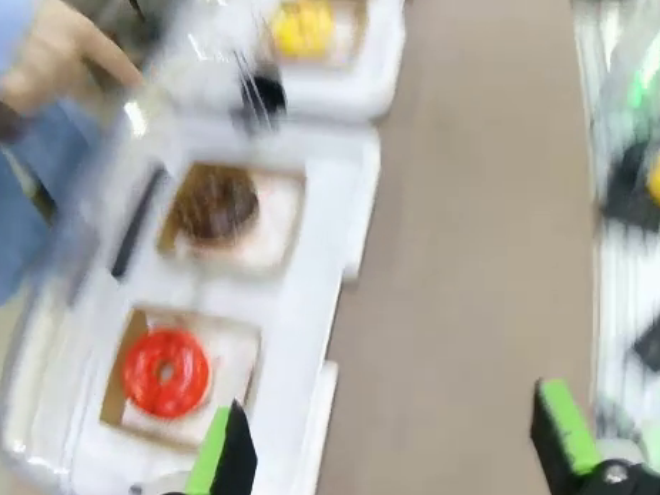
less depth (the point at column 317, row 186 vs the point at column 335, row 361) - the point at column 335, row 361
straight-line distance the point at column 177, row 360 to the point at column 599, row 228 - 58.7 centimeters
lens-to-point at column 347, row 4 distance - 72.2 centimeters
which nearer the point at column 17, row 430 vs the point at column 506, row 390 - the point at column 17, row 430
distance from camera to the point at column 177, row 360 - 48.0 centimeters
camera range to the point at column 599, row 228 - 67.7 centimeters
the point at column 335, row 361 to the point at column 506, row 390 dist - 17.0 centimeters
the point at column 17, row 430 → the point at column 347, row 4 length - 69.1 centimeters
